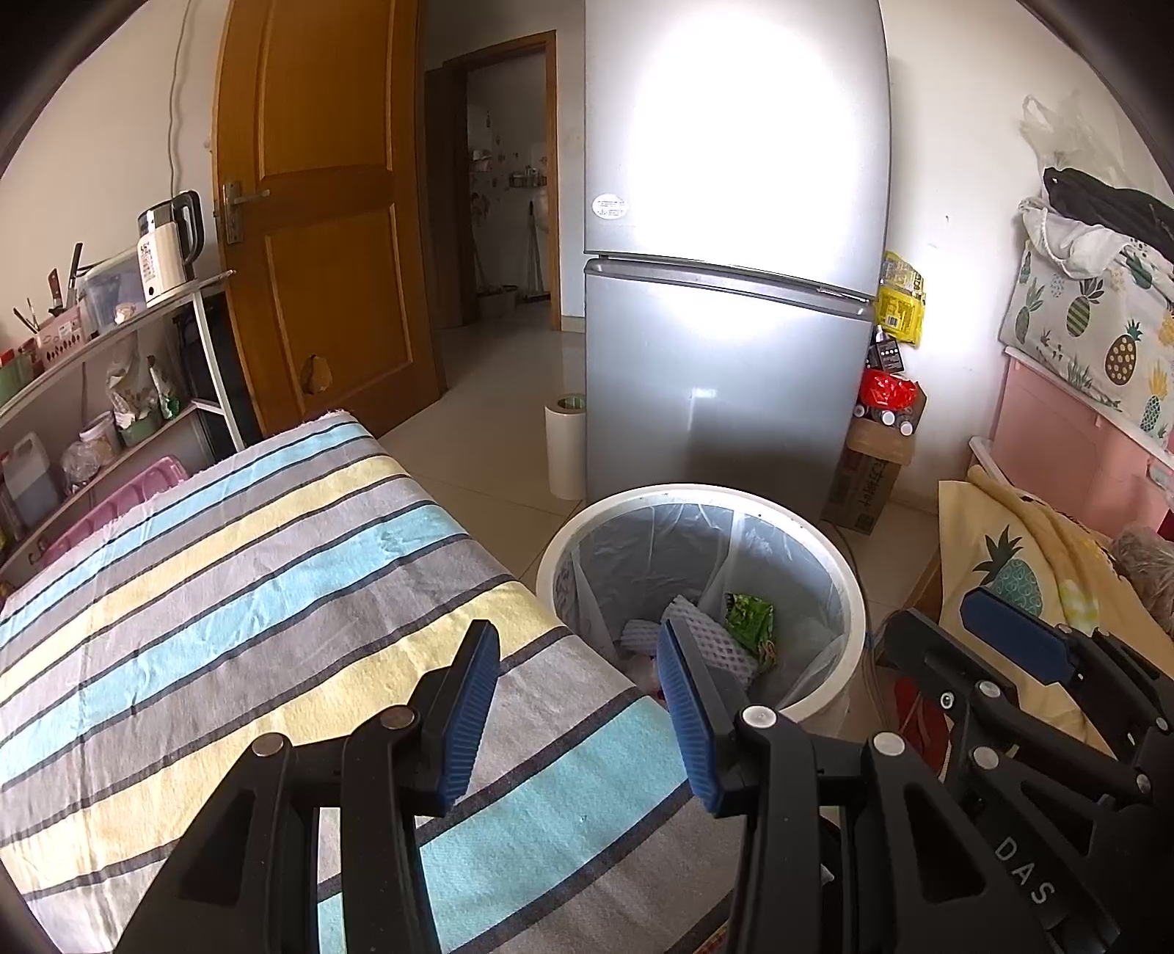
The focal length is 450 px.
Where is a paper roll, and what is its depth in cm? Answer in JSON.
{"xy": [569, 412], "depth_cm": 104.0}
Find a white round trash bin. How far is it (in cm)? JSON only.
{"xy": [642, 548], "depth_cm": 42.0}
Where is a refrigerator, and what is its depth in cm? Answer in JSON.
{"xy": [735, 213], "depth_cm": 52.9}
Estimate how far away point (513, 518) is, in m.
1.131
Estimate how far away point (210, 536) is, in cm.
28.8
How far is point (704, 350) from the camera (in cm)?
67.2
